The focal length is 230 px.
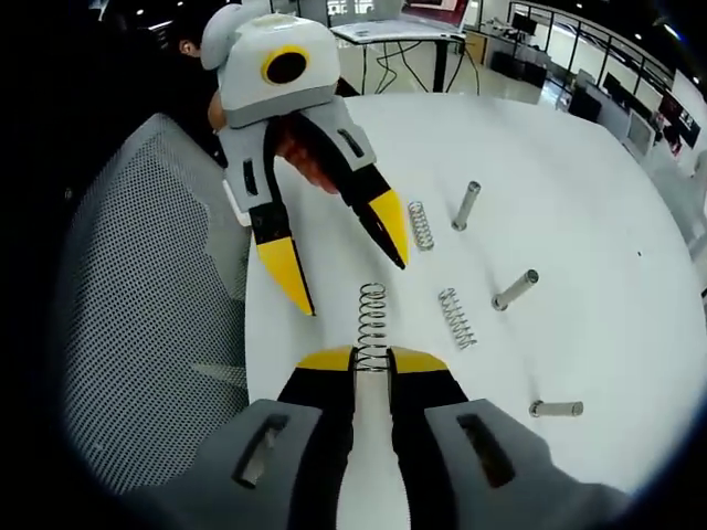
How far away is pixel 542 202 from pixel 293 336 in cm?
37.9

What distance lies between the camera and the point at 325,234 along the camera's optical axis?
0.246 metres

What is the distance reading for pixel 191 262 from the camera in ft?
0.620

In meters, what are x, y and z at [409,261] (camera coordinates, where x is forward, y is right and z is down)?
(0.224, 0.046, 0.005)

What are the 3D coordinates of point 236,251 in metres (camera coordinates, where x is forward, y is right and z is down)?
(0.253, -0.148, -0.006)

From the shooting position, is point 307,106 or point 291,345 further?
point 291,345

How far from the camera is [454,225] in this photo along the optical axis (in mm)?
241

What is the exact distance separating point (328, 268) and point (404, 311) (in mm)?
82

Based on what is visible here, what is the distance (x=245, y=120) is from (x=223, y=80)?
0.111 ft

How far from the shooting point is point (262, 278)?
220mm

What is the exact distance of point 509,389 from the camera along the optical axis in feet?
0.483

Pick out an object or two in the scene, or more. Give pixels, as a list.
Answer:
- mesh chair (145, 277)
- held spring (373, 319)

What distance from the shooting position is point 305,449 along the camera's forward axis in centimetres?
4.4

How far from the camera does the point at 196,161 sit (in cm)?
20.3

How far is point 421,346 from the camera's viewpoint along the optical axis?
0.178 meters

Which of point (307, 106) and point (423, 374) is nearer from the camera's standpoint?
point (423, 374)

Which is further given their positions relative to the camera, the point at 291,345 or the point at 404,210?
the point at 404,210

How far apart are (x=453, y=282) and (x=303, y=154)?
0.571 feet
